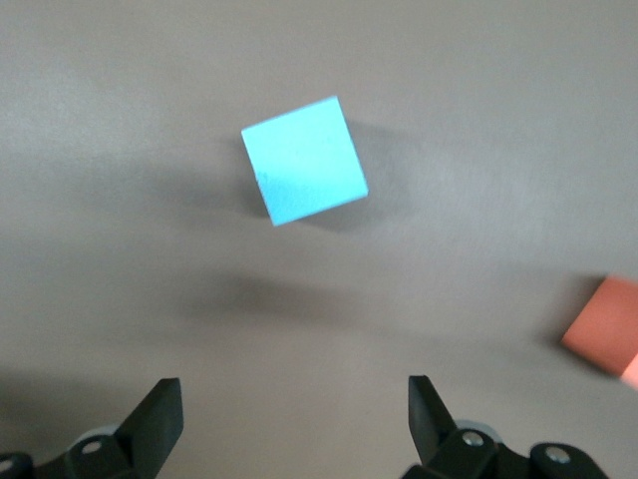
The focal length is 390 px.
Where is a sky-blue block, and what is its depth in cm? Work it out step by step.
Position in the image: (309, 174)
Edges: (288, 113), (321, 210)
Span in the image = √((321 - 288)² + (210 - 113)²) = 102 px
Real span ≈ 5.9 cm
Distance = focal length · real span / span in the image = 390 · 5.9 / 102 = 22.6 cm
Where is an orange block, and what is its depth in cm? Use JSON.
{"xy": [603, 333], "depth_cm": 26.0}
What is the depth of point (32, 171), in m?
0.291
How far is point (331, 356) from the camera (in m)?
0.299
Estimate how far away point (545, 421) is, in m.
0.299
